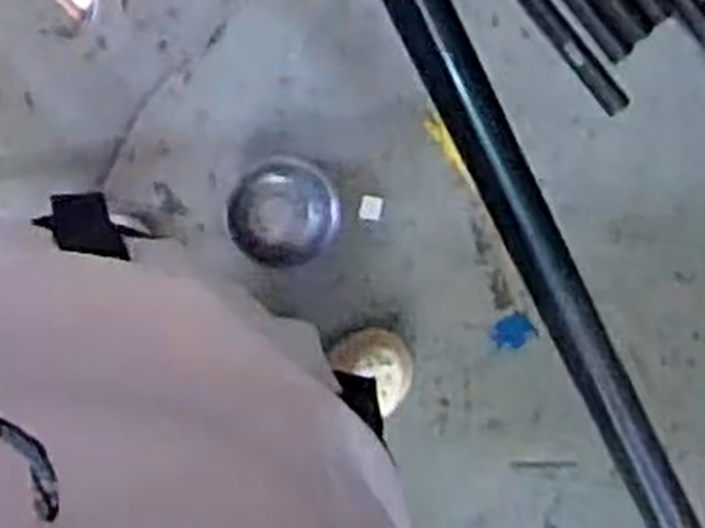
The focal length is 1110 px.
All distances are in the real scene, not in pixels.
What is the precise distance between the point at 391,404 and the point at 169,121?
44.6 cm

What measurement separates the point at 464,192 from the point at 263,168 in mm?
261

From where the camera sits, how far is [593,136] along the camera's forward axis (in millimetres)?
1450

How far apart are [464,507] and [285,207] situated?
45.7cm

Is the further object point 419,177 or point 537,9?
point 419,177

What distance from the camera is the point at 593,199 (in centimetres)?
147.7

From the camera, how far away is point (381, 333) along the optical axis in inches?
53.72

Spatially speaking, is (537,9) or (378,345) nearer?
(537,9)

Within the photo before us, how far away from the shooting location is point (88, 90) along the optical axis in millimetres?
1337

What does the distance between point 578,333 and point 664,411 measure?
1.19 meters

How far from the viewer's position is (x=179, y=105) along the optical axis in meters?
1.38

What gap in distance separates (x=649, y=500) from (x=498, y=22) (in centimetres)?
106.6

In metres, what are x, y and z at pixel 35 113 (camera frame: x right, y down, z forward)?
(-0.380, -0.180, 1.308)

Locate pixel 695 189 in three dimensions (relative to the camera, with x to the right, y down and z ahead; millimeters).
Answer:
(437, -96, 1447)

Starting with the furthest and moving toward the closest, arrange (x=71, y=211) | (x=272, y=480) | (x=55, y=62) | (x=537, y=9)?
1. (x=55, y=62)
2. (x=537, y=9)
3. (x=71, y=211)
4. (x=272, y=480)

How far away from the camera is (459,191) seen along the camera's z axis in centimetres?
143.9

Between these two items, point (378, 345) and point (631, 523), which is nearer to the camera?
point (378, 345)

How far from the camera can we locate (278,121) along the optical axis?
1.41 meters

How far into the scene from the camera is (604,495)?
150.0cm

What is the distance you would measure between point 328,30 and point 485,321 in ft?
1.40

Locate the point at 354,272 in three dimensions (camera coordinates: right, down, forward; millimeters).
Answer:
(3, 10, 1418)

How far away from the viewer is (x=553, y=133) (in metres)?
1.47

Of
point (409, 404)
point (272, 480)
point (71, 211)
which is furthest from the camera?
point (409, 404)
